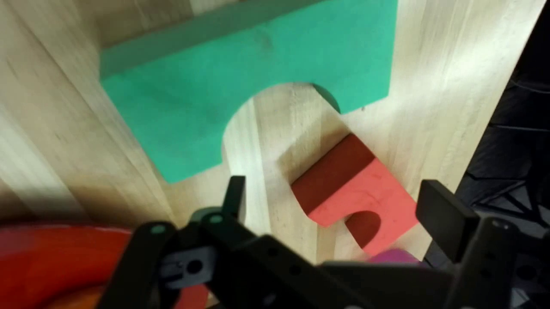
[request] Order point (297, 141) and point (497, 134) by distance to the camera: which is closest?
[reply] point (297, 141)
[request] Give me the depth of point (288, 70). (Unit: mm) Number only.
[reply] 164
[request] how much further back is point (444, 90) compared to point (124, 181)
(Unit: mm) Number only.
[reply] 66
